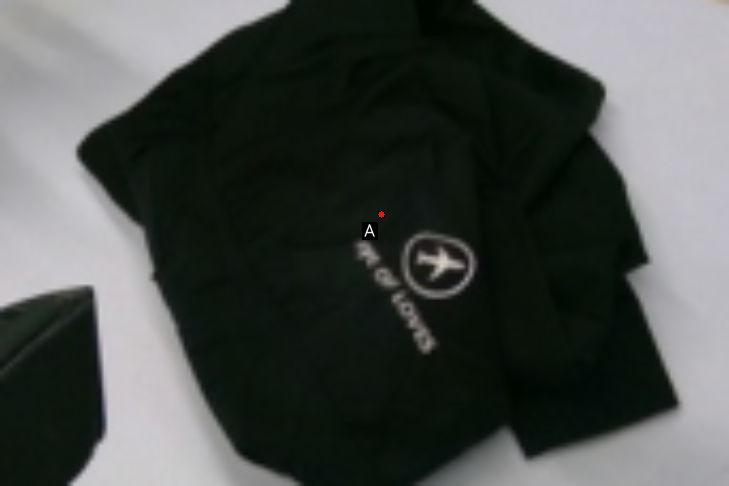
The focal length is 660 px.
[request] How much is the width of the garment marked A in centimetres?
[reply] 18.3 cm
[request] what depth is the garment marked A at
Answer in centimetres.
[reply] 22.2 cm
